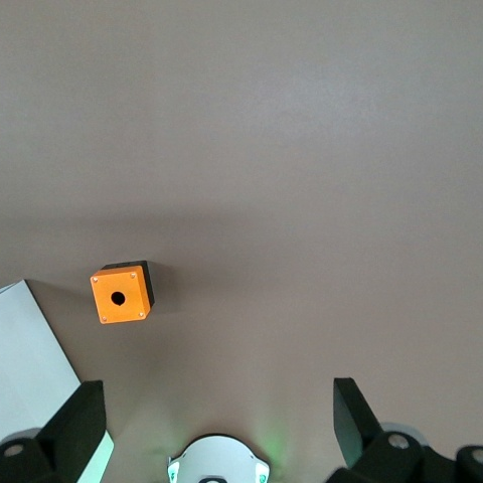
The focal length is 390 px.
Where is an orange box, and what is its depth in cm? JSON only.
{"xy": [123, 291], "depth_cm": 58.4}
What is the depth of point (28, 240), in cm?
63.6
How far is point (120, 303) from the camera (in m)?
0.594
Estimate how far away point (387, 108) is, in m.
0.573
